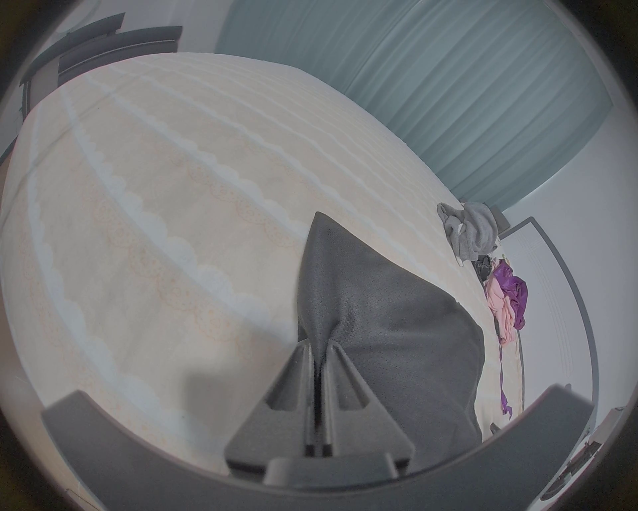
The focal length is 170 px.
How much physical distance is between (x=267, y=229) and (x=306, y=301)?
0.200ft

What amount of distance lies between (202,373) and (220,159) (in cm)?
16.9

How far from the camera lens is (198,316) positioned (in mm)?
80

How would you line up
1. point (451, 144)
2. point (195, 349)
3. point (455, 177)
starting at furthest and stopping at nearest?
point (455, 177) → point (451, 144) → point (195, 349)

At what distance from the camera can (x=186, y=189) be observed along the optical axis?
107 mm

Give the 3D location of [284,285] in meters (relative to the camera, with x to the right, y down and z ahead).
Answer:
(-0.023, 0.020, 0.115)

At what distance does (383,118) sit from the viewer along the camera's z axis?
1.08m

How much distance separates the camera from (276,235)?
13.0cm

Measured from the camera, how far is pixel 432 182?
0.66 m

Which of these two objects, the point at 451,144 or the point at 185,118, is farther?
the point at 451,144

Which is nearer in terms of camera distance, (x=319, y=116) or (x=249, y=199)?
(x=249, y=199)

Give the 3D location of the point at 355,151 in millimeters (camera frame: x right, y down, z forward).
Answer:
(73, -207, 306)

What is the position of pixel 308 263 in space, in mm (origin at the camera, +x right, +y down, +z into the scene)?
(-7, 6, 129)

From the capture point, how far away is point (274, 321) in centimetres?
10.0

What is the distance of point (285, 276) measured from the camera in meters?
0.12

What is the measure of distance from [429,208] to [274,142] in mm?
397

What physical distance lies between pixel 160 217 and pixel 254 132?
0.522 feet

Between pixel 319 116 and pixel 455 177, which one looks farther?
pixel 455 177

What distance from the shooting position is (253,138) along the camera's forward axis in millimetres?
172

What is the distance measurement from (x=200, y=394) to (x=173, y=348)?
27 mm

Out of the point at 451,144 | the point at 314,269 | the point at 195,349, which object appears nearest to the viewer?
the point at 195,349

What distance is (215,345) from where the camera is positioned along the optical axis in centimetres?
7.8

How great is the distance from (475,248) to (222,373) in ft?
1.58
